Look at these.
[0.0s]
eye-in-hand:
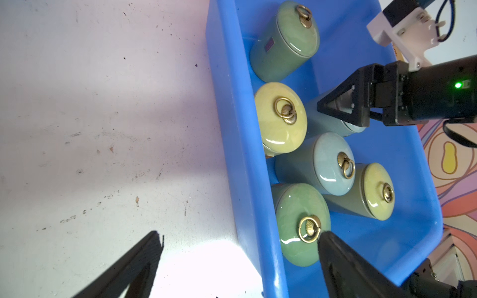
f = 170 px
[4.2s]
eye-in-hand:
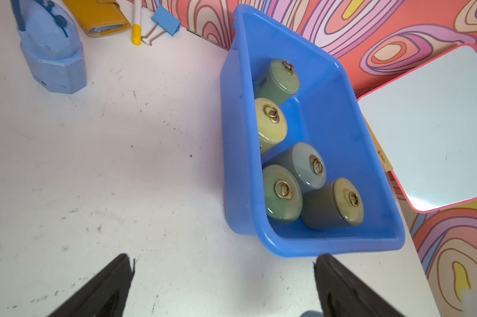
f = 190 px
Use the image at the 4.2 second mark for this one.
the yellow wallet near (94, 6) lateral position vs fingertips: Left by 21.4 cm
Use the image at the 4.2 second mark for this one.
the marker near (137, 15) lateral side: Left
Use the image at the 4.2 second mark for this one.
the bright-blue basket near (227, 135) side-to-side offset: Right by 0.7 cm
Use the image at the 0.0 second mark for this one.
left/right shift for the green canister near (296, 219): Right by 6.1 cm
